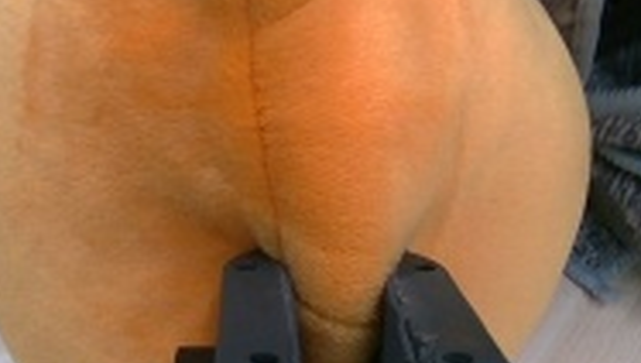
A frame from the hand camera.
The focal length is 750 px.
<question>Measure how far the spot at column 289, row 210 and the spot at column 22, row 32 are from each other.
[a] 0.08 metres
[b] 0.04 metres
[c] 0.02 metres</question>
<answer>b</answer>
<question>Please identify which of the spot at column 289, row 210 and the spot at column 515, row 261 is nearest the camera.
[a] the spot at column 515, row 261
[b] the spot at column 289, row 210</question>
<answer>b</answer>
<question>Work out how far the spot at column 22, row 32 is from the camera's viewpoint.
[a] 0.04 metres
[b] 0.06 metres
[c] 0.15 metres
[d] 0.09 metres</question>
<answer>d</answer>
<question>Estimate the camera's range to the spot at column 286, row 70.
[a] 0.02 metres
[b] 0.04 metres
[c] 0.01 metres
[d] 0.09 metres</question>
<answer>d</answer>
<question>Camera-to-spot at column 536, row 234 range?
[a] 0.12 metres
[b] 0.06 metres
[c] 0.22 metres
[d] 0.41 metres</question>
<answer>a</answer>
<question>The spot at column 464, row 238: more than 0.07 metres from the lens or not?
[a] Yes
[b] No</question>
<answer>a</answer>
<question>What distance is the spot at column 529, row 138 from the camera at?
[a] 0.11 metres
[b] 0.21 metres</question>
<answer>a</answer>
